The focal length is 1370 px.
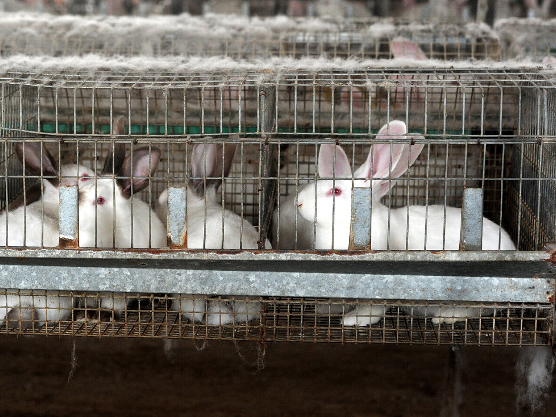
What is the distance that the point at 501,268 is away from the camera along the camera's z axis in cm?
381

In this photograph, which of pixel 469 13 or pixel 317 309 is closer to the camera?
pixel 317 309

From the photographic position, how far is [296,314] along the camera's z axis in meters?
4.02

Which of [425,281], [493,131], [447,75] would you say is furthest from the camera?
[493,131]

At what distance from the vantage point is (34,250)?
386 centimetres

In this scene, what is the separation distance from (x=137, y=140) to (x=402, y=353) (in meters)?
2.60

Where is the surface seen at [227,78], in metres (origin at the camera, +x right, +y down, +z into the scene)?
(-0.15, -0.39, 4.14)

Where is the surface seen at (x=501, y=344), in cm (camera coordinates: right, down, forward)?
(65, 40, 402)

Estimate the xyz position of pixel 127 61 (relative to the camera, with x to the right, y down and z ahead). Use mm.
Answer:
(-502, -490, 4582)

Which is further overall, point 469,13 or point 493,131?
point 469,13

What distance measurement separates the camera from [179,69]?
4.40 metres

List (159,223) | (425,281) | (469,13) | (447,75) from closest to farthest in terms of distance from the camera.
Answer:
(425,281) → (447,75) → (159,223) → (469,13)

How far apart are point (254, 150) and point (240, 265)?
2.67 metres

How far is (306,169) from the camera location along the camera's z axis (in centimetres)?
648

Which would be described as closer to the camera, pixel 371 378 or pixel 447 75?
pixel 447 75

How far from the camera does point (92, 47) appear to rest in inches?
278

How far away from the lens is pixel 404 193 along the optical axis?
612 cm

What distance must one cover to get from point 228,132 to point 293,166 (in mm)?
384

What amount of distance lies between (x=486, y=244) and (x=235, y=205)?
71.4 inches

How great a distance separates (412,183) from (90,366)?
1.66 metres

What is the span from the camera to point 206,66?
14.7 ft

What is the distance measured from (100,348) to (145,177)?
88.4 inches

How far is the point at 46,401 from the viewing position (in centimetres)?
596
